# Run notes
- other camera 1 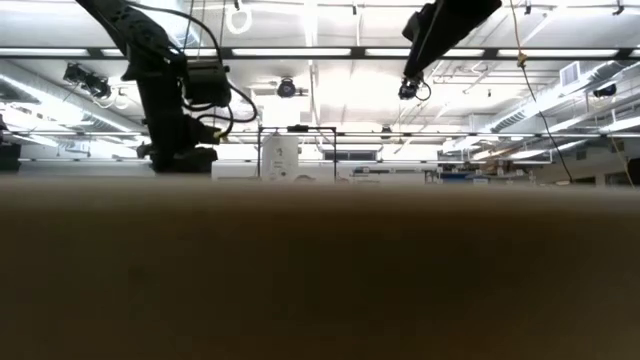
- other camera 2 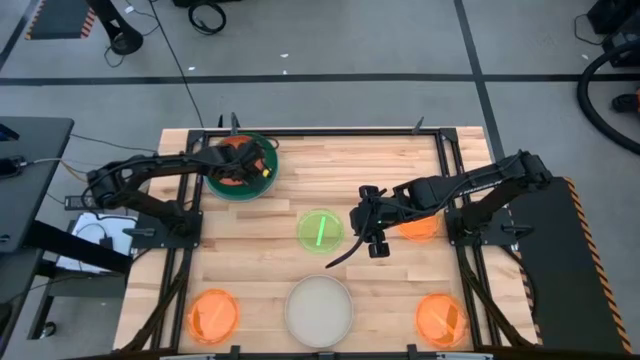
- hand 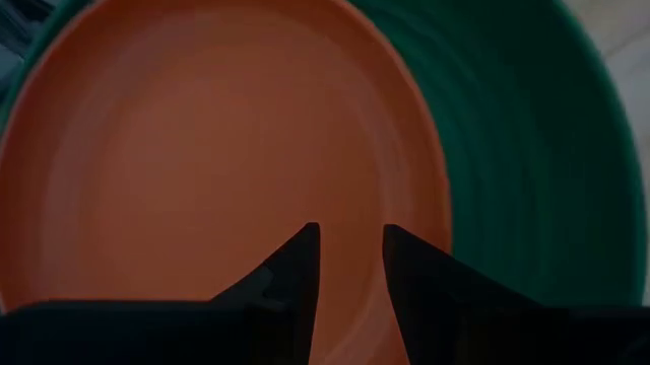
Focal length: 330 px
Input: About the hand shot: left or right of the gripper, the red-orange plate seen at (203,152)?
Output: left
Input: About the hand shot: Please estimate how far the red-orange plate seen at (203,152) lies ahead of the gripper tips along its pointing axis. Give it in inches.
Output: approx. 2.4 in
